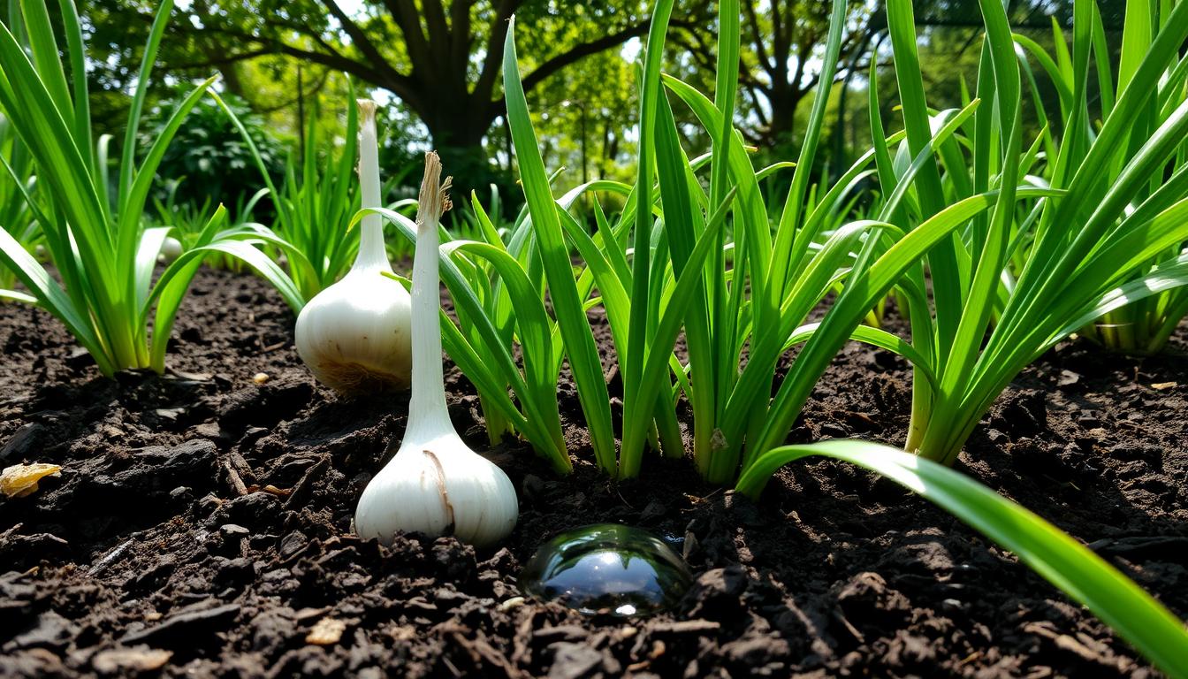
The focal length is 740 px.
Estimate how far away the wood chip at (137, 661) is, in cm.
19.4
